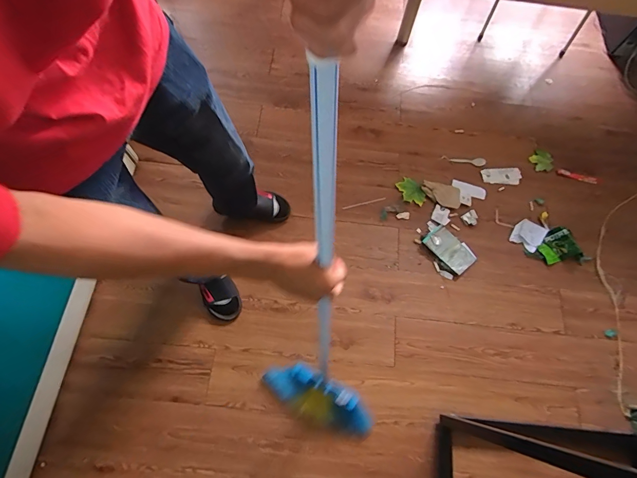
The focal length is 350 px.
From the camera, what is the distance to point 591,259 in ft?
4.29

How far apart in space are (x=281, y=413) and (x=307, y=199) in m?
0.77

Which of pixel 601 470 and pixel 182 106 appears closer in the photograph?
pixel 182 106

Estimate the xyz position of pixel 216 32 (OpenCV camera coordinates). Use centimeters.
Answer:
(-54.5, -109.9, 186.3)

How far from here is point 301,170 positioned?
56.40 inches

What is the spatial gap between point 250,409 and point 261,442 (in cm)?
10.3

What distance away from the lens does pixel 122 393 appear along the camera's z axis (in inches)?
43.78

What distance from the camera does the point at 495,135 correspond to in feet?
4.89

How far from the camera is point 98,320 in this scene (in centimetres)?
119.1

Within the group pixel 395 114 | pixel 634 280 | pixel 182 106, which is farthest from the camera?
pixel 395 114

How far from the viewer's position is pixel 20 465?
3.306 feet

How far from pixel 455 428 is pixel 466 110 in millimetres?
1290

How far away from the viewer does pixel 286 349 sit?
118.3cm

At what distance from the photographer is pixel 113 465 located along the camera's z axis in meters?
1.04

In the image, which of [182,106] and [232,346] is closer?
[182,106]

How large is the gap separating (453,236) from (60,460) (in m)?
1.45

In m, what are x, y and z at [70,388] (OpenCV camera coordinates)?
(-0.797, 0.480, 1.124)

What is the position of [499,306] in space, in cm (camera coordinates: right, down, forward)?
(64.4, 23.9, 125.0)

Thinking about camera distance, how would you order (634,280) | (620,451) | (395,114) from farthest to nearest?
(395,114)
(634,280)
(620,451)

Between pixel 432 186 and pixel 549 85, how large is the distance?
2.701 ft

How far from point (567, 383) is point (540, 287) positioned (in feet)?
1.06

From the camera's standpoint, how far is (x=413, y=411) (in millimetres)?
1122
